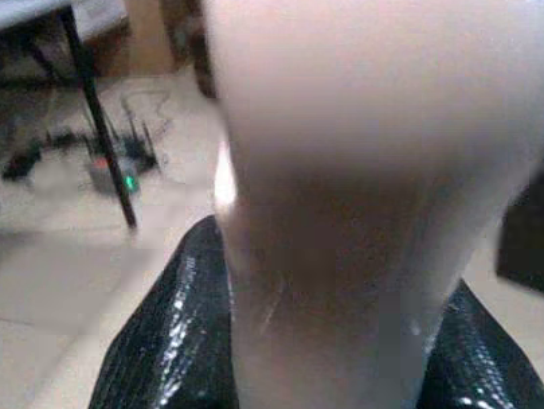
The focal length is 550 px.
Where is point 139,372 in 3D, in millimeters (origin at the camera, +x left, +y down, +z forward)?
(14, 18, 60)

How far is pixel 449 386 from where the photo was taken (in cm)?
6.0

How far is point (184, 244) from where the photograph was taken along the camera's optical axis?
0.252 ft

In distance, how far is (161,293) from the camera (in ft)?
0.227

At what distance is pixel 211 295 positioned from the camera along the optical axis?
63 millimetres

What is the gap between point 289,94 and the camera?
2.02 inches

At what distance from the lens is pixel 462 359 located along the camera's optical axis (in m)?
0.062

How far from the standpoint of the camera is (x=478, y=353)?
0.206 ft

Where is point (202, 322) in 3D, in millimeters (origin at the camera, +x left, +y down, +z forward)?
(8, 13, 62)

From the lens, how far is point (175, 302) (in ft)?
0.212

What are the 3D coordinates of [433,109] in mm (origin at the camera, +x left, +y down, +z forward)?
(-15, -9, 50)

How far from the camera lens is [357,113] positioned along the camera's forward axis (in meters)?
0.050
